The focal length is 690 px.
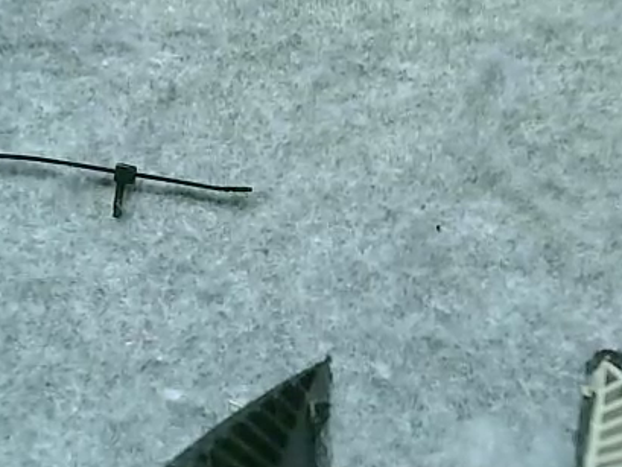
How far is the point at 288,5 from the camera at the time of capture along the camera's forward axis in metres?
0.19

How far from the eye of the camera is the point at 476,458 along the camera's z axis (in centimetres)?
15.6

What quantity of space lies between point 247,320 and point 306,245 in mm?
24

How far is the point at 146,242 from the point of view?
0.18 m

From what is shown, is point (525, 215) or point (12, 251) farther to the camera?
point (12, 251)

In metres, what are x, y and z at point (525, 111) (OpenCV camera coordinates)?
(0.053, -0.030, 0.169)

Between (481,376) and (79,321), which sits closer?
(481,376)

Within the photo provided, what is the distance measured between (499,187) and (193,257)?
0.08m

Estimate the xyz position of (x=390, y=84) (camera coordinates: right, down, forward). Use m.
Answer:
(0.020, -0.038, 0.177)

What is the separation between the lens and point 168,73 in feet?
0.63

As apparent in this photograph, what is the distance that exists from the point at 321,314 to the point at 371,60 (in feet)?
0.22

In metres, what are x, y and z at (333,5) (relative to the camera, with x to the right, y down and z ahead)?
(0.006, -0.059, 0.185)

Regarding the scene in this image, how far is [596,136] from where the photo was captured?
164mm

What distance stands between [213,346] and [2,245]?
66mm

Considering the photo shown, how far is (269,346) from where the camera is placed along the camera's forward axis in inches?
6.73

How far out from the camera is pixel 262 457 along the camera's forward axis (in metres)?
0.11

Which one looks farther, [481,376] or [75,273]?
[75,273]

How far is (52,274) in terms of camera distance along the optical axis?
187 millimetres

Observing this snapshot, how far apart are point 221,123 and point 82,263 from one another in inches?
2.05

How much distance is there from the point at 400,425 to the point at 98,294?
3.37 inches

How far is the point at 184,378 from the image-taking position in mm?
174
